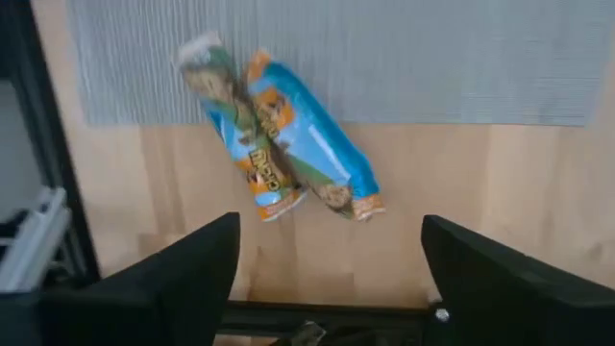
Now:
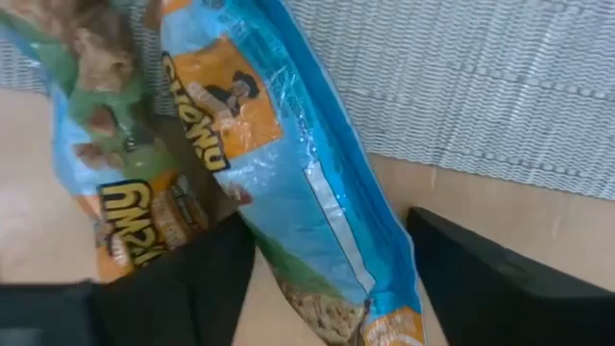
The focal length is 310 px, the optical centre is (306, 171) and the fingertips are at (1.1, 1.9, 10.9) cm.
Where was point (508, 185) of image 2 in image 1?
[404, 125]
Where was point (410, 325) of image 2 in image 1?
[377, 202]
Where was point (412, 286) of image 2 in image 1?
[374, 181]
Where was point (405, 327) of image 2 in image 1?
[375, 203]
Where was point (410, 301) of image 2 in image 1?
[375, 190]
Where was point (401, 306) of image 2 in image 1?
[371, 193]
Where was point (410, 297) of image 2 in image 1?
[375, 187]
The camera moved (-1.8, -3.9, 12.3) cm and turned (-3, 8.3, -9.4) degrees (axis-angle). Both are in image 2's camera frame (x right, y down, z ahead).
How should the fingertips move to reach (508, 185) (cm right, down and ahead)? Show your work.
Same point in image 1: (404, 125)
Lens distortion: small
Corrected for the turn = (404, 125) rotated by (3, -8.3, 9.4) degrees = (364, 123)
Shift in x = 364 - 508 = -144 px
Pixels from centre = 364 - 306 = 58 px
Depth = (focal length * move right - pixels from centre * move ahead) / shift = (310 * (-1.8) - 58 * 12.3) / (-144) = (-558 - 713.4) / (-144) = -1271.4 / (-144) = 8.8 cm
Right of the camera = (x - centre x) * depth / focal length = (508 - 306) * 8.8 / 310 = 5.7 cm
Down from the camera = (y - centre y) * depth / focal length = (185 - 171) * 8.8 / 310 = 0.4 cm
From the fingertips = (right, down, depth) - fingertips = (5.7, 0.4, 8.8) - (1.1, 1.9, 10.9) = (4.6, -1.5, -2.1) cm
Between the fingers? no
